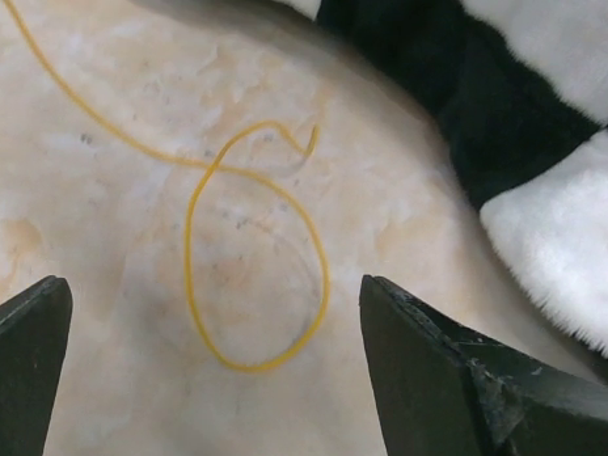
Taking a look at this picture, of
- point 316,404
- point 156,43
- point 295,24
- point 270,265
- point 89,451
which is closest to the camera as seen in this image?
point 89,451

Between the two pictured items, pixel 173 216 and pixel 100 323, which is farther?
pixel 173 216

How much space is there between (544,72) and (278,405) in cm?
15.6

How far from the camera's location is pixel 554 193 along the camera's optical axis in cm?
22.1

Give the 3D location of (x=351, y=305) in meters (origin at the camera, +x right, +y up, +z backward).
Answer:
(0.017, -0.029, -0.220)

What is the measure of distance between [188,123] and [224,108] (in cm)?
2.1

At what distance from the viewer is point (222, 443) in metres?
0.181

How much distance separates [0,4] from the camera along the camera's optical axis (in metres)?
0.291

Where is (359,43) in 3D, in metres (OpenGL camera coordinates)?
(0.026, 0.092, -0.289)

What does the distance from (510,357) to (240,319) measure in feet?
0.399

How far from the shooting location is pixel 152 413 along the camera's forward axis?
7.17 inches

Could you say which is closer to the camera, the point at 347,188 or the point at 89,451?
the point at 89,451

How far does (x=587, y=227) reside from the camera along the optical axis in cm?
21.0

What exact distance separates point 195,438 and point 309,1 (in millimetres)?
212

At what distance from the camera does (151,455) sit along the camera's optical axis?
0.174 meters

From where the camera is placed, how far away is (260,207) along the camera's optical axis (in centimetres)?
24.0

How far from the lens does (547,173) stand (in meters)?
0.231

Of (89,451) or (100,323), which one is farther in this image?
(100,323)

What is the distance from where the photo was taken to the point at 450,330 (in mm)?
114

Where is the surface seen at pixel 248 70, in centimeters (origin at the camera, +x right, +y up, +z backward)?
(-3.0, 8.2, -29.1)

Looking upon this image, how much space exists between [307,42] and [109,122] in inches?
4.76

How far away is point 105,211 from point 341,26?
0.496ft

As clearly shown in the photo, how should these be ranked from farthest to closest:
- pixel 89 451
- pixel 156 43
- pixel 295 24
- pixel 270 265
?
pixel 295 24, pixel 156 43, pixel 270 265, pixel 89 451
